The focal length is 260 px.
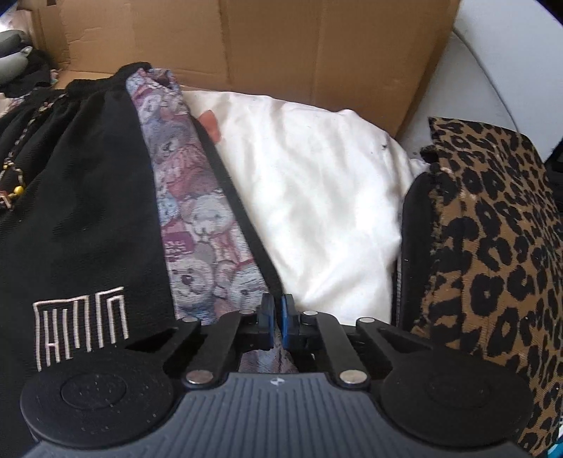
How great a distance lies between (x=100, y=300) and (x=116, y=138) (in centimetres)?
17.5

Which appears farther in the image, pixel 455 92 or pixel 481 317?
pixel 455 92

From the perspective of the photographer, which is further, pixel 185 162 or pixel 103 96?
pixel 103 96

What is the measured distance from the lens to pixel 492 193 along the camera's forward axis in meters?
0.15

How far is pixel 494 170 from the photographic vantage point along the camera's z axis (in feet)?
0.53

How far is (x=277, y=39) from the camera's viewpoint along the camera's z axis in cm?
23.4

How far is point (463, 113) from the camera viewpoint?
0.22m

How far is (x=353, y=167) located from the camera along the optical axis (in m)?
0.22

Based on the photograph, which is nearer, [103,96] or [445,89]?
[445,89]

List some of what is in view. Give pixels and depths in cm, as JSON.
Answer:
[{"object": "white cloth", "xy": [316, 197], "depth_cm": 21.3}, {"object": "cardboard wall", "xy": [299, 42], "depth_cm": 22.8}]

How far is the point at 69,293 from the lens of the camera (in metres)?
0.14

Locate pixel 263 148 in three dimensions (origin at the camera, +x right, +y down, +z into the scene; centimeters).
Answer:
(-1.6, -8.8, 24.1)

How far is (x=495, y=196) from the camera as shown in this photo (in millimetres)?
146

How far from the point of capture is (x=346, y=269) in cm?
18.2

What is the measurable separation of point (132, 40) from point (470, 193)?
1.738 feet

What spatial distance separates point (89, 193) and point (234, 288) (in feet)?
0.53

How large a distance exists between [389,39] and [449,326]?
25.1 centimetres

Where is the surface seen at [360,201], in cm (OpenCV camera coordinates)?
(6.7, -3.1, 20.8)
